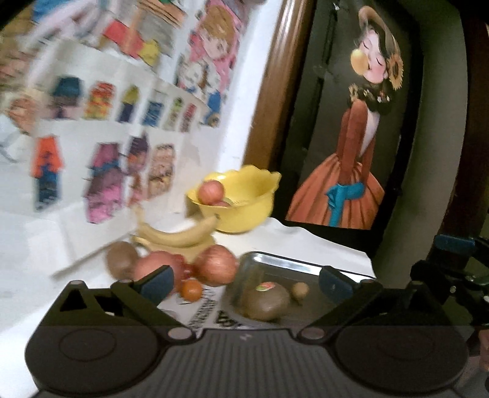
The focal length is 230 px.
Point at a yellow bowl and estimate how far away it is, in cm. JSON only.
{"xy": [250, 188], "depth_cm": 61.7}
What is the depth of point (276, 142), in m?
0.747
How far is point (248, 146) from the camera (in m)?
0.674
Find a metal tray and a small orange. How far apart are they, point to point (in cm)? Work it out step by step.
Metal tray: pixel (259, 267), depth ≈ 42.5 cm
Small orange: pixel (191, 292), depth ≈ 28.9 cm
Gap across the image ≈ 9.9 cm
Depth gap = 42.5 - 28.9 = 13.6 cm
Distance = √(gap across the image² + depth gap²) = √(9.9² + 13.6²) = 16.8 cm
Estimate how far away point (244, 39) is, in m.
0.523
